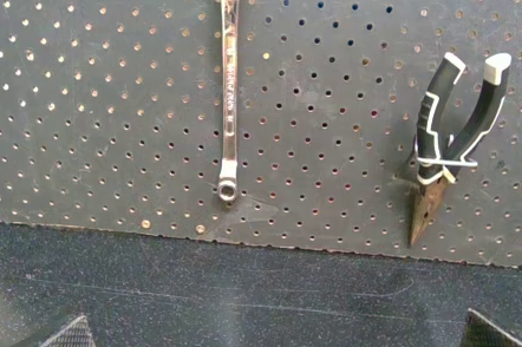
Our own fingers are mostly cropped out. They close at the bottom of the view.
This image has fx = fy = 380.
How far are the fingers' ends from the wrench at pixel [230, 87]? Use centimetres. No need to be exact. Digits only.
24

